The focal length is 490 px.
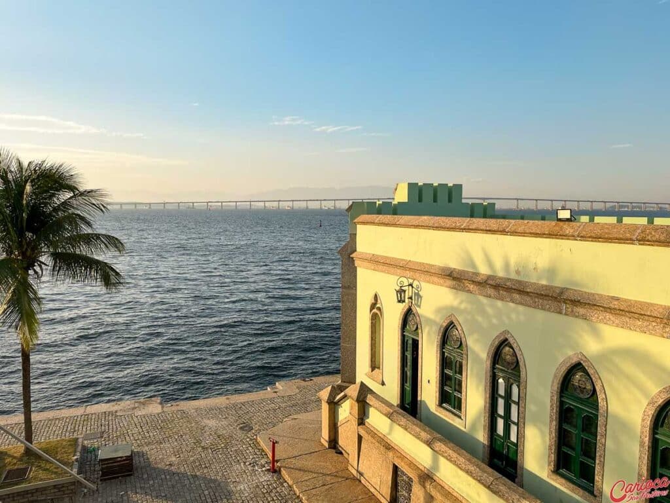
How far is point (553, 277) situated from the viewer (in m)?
7.91

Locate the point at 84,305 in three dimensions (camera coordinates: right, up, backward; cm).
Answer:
(-2673, -577, -5194)

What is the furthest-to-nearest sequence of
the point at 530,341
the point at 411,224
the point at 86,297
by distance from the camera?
the point at 86,297 > the point at 411,224 > the point at 530,341

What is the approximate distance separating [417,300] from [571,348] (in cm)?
424

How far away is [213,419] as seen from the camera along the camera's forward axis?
18.0 meters

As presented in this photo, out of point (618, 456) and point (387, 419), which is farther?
point (387, 419)

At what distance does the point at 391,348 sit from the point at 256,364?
2126 centimetres

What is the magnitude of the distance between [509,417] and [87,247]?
12.4 m

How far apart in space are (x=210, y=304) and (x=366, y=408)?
132ft

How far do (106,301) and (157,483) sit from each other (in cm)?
4485

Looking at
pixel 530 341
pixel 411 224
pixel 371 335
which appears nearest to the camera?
pixel 530 341

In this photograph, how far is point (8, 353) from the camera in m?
35.3

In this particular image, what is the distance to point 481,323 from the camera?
9445 millimetres

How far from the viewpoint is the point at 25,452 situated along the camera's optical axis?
45.3 feet

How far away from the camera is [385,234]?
508 inches

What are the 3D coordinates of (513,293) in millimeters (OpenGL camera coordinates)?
(3154, -744, -8570)

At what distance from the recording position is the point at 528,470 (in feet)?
28.2

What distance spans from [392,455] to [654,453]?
624 cm

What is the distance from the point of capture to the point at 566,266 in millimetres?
7680

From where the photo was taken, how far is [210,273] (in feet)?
243

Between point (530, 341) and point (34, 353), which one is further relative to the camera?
point (34, 353)

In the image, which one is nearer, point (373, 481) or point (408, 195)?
point (373, 481)

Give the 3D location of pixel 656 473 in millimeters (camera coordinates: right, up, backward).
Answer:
(4320, -2975, -6531)
